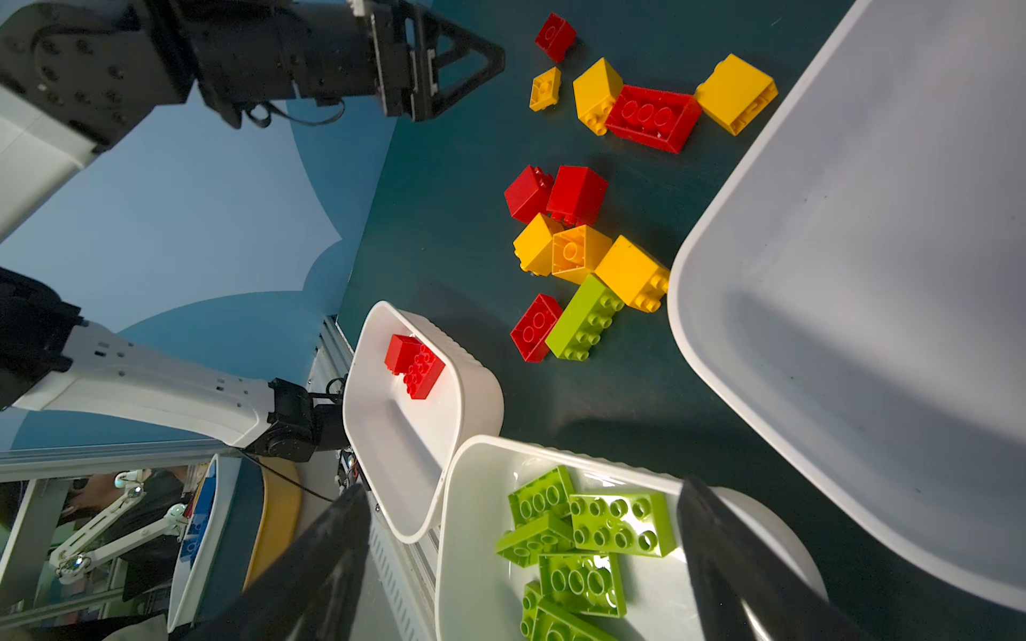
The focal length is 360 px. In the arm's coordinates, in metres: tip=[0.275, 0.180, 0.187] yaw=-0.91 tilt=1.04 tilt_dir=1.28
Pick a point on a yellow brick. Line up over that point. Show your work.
Yellow brick: at (600, 83)
Going straight down, the gripper lands at: (719, 452)
Error right in the picture: about -0.038 m
Error up in the picture: about 0.266 m
Picture right, in the arm's axes = (cos(yaw), sin(yaw)) = (cos(-0.91), sin(-0.91)) = (0.614, -0.790)
Picture up, in the arm's axes = (-sin(yaw), cos(yaw)) = (0.790, 0.614)
Move = error right * picture right + error up * picture up = -0.038 * (0.614, -0.790) + 0.266 * (0.790, 0.614) = (0.187, 0.193) m
New position = tip + move = (0.275, 0.180) + (0.187, 0.193) = (0.462, 0.373) m
Length of the move = sqrt(0.187^2 + 0.193^2) = 0.269 m
Lined up to begin with (within 0.02 m)? 0.269 >= 0.02, so no
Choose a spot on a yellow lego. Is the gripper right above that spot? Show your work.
Yellow lego: at (735, 94)
Going straight down, the gripper lands at: (719, 452)
Error right in the picture: about 0.049 m
Error up in the picture: about 0.204 m
Picture right, in the arm's axes = (cos(yaw), sin(yaw)) = (cos(-0.91), sin(-0.91)) = (0.614, -0.790)
Picture up, in the arm's axes = (-sin(yaw), cos(yaw)) = (0.790, 0.614)
Move = error right * picture right + error up * picture up = 0.049 * (0.614, -0.790) + 0.204 * (0.790, 0.614) = (0.191, 0.087) m
New position = tip + move = (0.275, 0.180) + (0.191, 0.087) = (0.466, 0.267) m
Length of the move = sqrt(0.191^2 + 0.087^2) = 0.210 m
Lined up (within 0.02 m)? 0.210 >= 0.02, so no
